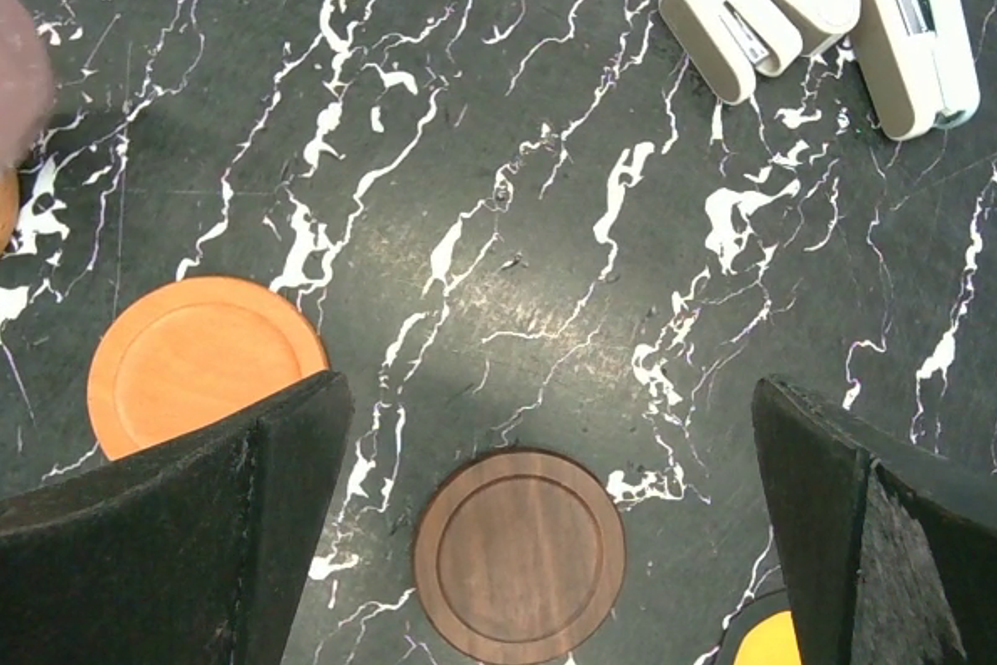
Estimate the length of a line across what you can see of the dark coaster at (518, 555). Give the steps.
Physical size ≈ 8.9 cm
Edge pixels: (413, 556), (625, 556)
Size in pixels = 625 - 413 = 212 px
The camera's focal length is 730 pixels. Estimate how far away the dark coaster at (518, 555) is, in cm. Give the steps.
Distance = focal length · physical size / size in pixels = 730 · 8.9 / 212 = 30.6 cm
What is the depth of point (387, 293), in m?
0.308
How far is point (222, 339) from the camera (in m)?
0.288
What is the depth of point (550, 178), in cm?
32.5
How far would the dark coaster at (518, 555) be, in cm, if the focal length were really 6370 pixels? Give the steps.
Distance = focal length · physical size / size in pixels = 6370 · 8.9 / 212 = 267.4 cm
